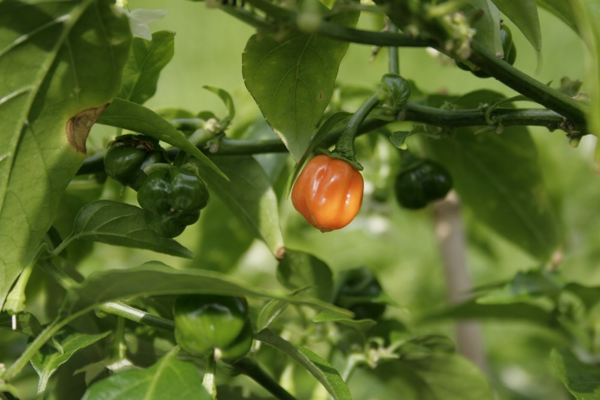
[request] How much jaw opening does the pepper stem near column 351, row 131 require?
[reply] About 0.7 cm.
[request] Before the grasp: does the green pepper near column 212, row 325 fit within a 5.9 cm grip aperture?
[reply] Yes.
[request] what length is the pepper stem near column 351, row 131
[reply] About 4.0 cm.
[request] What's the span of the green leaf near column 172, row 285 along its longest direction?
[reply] About 12.1 cm.
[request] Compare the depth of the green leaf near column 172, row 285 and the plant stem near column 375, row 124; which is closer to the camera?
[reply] The green leaf.
